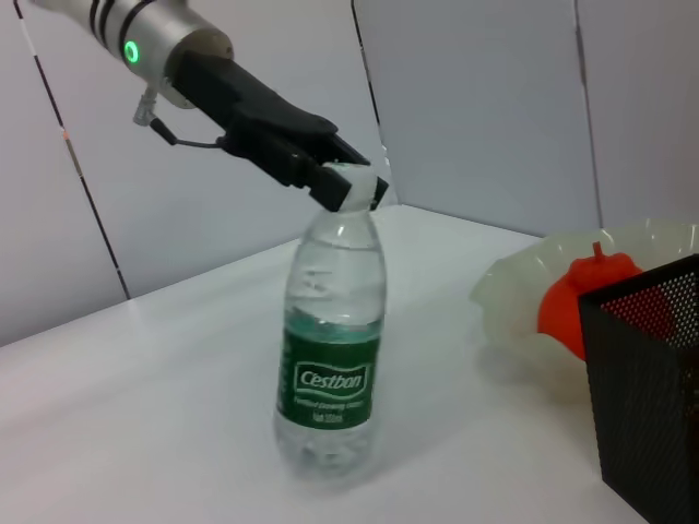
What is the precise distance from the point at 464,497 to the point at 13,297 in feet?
2.20

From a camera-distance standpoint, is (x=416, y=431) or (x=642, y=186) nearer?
(x=416, y=431)

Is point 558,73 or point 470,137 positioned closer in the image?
point 558,73

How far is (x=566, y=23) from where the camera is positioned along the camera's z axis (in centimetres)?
58.0

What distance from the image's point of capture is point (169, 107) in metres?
0.84

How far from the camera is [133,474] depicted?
1.556 feet

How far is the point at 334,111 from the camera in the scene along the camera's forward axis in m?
0.93

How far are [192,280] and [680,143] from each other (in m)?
0.61

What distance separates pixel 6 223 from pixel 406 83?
0.52m

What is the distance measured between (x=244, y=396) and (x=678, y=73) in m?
0.42

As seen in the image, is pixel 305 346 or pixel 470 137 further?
pixel 470 137

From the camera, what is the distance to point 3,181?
79.1cm

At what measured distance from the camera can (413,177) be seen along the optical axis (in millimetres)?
935

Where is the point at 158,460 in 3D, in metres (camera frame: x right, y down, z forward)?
(-0.144, 0.143, 0.484)

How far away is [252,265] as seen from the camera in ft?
2.92

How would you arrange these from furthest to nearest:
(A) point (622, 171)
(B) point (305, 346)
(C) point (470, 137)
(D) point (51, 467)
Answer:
1. (C) point (470, 137)
2. (A) point (622, 171)
3. (D) point (51, 467)
4. (B) point (305, 346)

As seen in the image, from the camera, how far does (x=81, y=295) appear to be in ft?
2.82

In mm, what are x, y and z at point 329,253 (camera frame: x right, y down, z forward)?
(-16, -6, 383)

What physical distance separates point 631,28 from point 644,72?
3.5 cm

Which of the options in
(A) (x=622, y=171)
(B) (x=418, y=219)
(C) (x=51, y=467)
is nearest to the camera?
(C) (x=51, y=467)

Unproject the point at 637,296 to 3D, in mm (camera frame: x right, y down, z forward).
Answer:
(139, 16, 331)

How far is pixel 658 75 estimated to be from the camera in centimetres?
51.7

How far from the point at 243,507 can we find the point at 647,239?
1.201 ft
